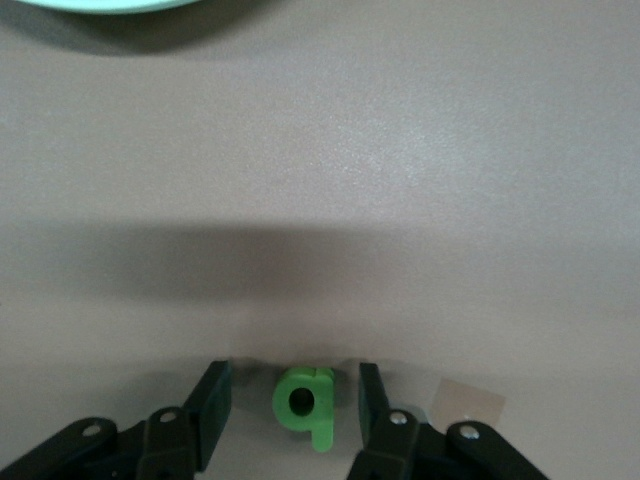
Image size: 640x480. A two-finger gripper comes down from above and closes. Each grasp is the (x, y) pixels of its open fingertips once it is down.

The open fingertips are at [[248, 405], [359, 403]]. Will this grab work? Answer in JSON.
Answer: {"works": true}

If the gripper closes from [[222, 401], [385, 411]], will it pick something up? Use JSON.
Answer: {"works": true}

